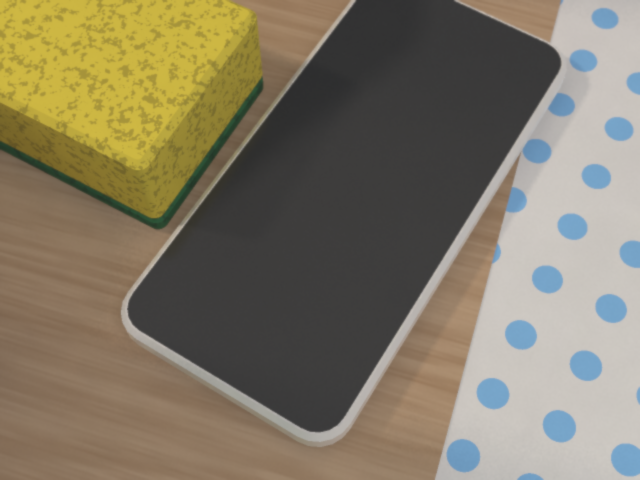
The phone @ x=344, y=211 appears at a camera distance of 28.8 cm.
Going straight from the phone @ x=344, y=211 to the surface at x=246, y=110 covers 5.0 cm.
From the viewpoint of this photo, the surface at x=317, y=205 is 28.9 cm away.
